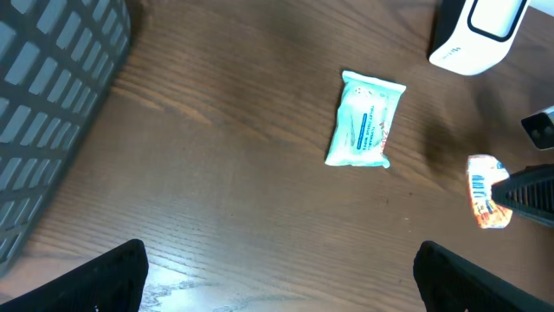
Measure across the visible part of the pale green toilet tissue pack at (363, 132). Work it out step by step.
Real size ≈ 12.0 cm
Edges: (357, 166), (374, 78)
Size in the image = sqrt((374 - 357)^2 + (166 - 78)^2) = 90 px
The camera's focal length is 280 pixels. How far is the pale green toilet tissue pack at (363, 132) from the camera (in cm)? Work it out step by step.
Depth = focal length * real size / size in the image = 280 * 12.0 / 90 = 37.3 cm
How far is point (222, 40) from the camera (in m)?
0.362
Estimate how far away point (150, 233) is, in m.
0.326
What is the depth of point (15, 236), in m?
0.262
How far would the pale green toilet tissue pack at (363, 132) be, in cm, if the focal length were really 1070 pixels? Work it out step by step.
Depth = focal length * real size / size in the image = 1070 * 12.0 / 90 = 142.7 cm
